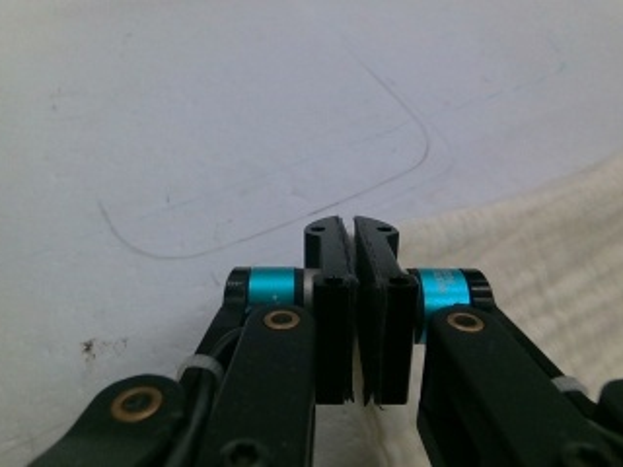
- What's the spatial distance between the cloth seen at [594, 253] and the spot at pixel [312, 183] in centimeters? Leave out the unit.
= 11.9
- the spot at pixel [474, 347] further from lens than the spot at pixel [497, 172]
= no
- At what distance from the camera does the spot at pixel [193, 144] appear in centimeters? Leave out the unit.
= 17.5
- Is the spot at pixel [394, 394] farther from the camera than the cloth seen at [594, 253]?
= no
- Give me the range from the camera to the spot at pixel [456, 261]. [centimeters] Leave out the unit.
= 16.1
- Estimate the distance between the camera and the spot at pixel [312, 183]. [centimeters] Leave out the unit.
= 17.2
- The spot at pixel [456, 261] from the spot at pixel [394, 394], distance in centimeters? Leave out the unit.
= 9.2
